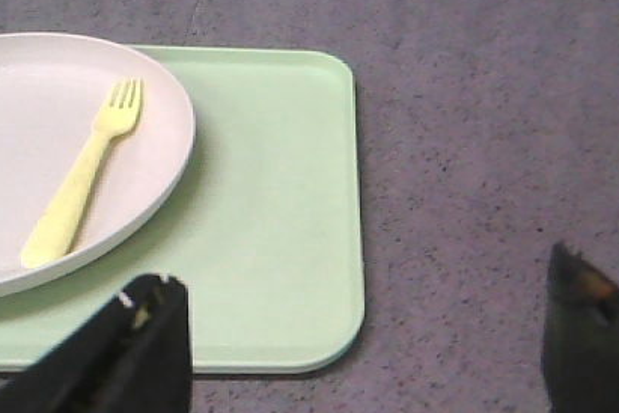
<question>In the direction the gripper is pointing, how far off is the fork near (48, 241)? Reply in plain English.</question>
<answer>It's 24.0 centimeters.</answer>
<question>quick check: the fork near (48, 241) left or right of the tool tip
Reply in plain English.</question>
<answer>My answer: left.</answer>
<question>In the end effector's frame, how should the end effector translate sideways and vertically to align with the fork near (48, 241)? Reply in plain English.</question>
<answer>It's 15.9 centimeters left and 12.5 centimeters down in the gripper's frame.</answer>
